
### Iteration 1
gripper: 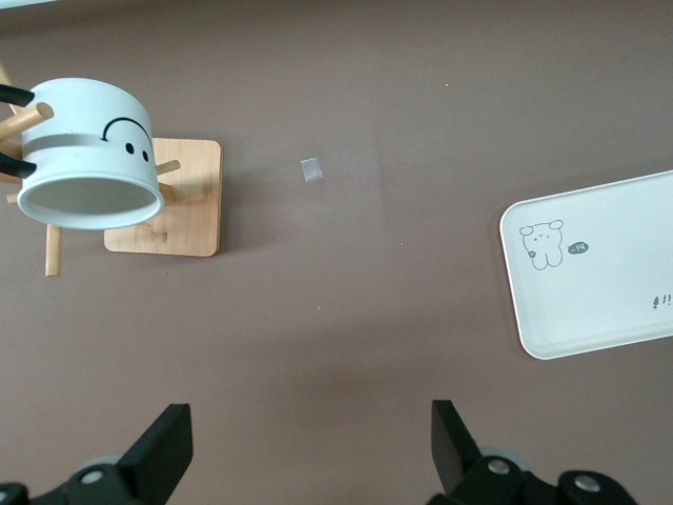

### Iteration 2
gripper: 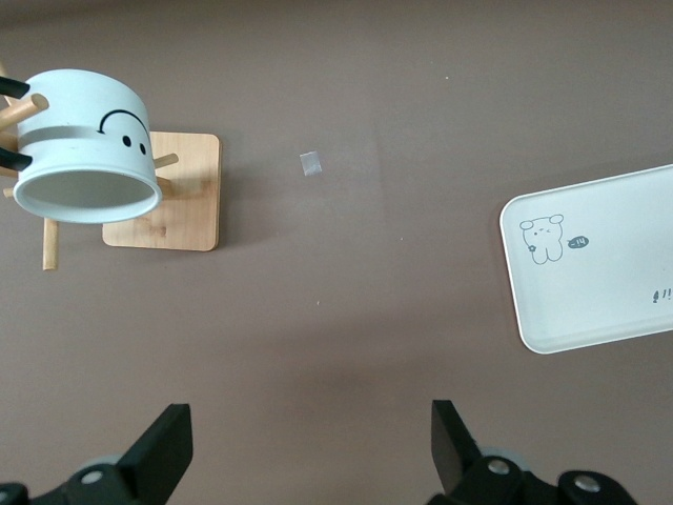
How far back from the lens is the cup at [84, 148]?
about 274 mm
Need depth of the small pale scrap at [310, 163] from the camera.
about 558 mm
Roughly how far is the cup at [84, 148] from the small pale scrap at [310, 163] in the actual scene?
about 318 mm
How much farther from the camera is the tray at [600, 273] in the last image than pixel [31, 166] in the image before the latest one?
280 mm
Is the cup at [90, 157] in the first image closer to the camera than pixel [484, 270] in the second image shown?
yes
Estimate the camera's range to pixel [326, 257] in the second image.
about 563 mm
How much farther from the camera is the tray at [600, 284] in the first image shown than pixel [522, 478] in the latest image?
450 mm
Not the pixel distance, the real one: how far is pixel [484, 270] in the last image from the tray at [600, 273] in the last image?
about 156 mm
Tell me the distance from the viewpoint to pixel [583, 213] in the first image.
about 548 mm
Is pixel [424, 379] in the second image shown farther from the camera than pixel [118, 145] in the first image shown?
yes
